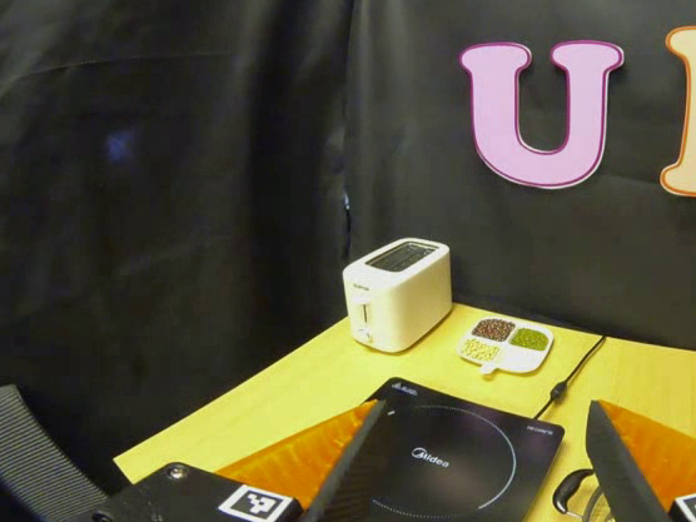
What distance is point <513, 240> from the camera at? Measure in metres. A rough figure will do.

It's about 0.69 m away.

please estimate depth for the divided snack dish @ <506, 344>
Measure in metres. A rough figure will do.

Looks like 0.65 m.

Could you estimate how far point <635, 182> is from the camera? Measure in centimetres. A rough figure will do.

49 cm from the camera.

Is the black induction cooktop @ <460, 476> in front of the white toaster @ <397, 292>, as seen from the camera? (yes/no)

yes

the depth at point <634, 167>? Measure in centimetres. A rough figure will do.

The camera is 48 cm from point <634, 167>.

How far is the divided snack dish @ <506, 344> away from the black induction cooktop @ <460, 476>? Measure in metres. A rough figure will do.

Straight line: 0.34 m.

